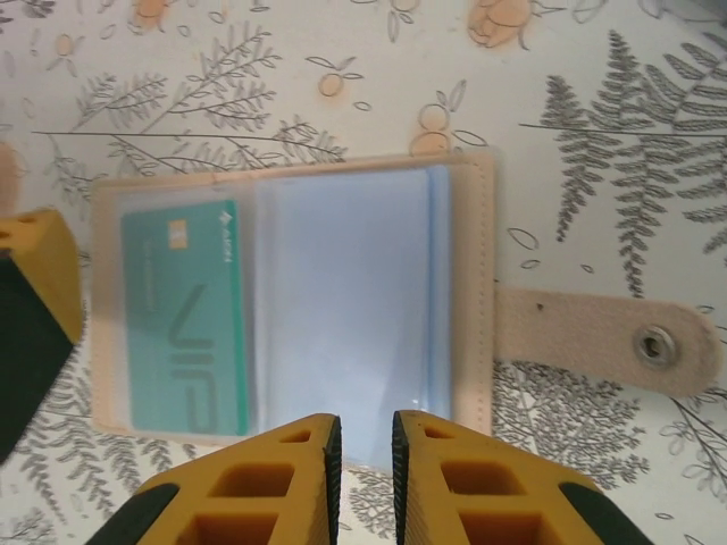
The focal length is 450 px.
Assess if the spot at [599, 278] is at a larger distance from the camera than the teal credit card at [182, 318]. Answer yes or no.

no

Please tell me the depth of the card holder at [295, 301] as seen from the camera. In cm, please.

~15.9 centimeters

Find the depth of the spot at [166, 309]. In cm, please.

~17.8 centimeters

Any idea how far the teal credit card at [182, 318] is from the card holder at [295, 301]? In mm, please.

~50 millimeters

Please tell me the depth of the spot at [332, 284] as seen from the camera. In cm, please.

~15.6 centimeters

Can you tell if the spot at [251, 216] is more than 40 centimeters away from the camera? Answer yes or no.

no

